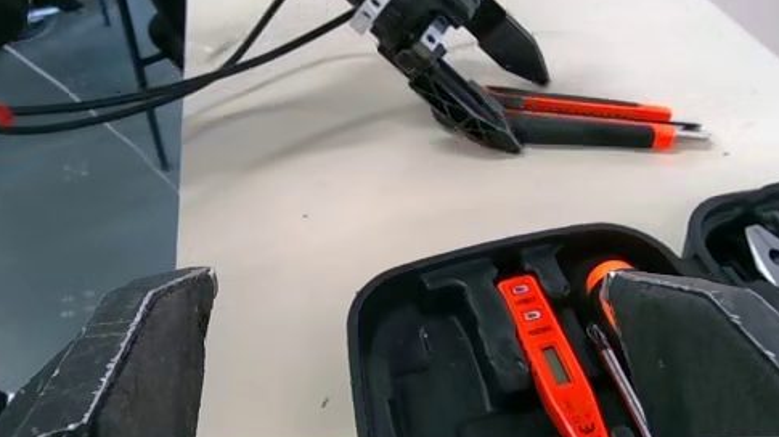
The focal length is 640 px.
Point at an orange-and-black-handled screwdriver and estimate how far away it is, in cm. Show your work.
Position in the image: (561, 384)
Edges: (536, 386), (580, 367)
Span in pixels = √((580 − 536)² + (386 − 367)²) = 48 px
True span ≈ 1.9 cm
Distance = focal length × true span ÷ span in pixels = 640 × 1.9 ÷ 48 = 25.3 cm
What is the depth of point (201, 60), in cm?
46.2
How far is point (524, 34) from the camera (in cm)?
39.7
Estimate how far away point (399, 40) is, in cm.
35.8
